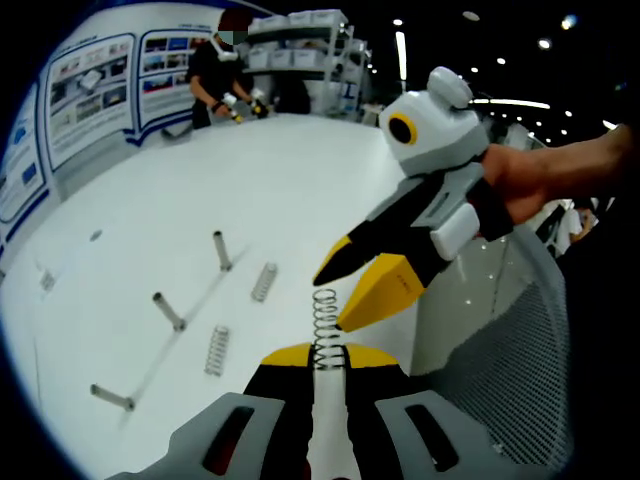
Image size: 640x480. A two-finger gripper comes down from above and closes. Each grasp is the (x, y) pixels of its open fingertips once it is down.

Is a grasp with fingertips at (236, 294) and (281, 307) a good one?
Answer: No

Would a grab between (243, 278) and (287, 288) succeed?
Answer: Yes

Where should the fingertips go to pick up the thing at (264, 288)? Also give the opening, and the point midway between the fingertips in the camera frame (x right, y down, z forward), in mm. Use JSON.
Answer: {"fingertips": [[251, 278], [279, 287]], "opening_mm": 37, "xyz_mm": [-70, 46, 246]}

